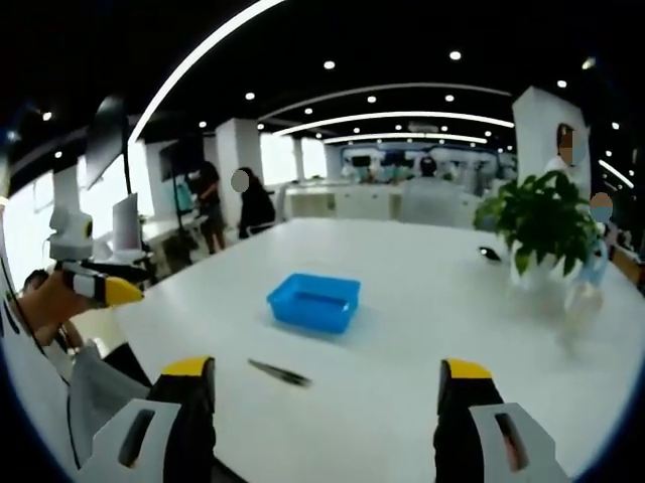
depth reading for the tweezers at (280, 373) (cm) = 30.5
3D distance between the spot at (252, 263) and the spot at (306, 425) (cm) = 60.2
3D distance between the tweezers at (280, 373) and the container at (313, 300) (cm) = 21.2
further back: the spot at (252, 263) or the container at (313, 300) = spot at (252, 263)
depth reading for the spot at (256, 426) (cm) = 21.2
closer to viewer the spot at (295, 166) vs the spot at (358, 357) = spot at (358, 357)
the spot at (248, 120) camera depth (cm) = 335.4
